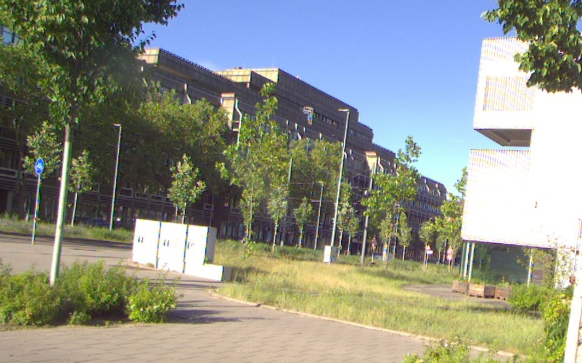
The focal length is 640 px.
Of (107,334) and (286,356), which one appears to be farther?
(107,334)

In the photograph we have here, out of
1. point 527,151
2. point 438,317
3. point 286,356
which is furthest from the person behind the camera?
point 527,151

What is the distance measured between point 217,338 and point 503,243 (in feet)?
91.8

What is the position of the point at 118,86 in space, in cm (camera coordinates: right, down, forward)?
(-229, -121, 958)

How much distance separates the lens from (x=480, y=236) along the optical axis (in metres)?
34.1

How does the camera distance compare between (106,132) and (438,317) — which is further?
(106,132)

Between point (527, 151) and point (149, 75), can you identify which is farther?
point (527, 151)

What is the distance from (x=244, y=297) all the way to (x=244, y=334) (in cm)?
399

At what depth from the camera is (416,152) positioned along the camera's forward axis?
37970 millimetres

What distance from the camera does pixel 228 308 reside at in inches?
444

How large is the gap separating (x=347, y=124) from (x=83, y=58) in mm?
27496

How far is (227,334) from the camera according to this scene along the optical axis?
27.9 feet

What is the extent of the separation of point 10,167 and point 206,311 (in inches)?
2760

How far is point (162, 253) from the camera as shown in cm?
2048

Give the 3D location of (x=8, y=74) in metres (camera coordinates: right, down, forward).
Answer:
(-22.97, -8.24, 59.85)

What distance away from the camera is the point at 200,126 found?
84118 millimetres

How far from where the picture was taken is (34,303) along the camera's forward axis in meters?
7.98

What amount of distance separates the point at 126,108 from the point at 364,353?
481 centimetres

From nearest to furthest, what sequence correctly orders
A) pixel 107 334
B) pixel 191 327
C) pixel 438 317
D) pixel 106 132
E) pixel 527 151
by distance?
1. pixel 107 334
2. pixel 191 327
3. pixel 438 317
4. pixel 527 151
5. pixel 106 132

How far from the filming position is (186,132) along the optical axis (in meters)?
78.9

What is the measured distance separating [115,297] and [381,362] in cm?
379

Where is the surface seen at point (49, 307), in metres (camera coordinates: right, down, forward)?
(-2.82, 1.48, 8.10)

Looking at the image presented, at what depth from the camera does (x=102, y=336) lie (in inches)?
305
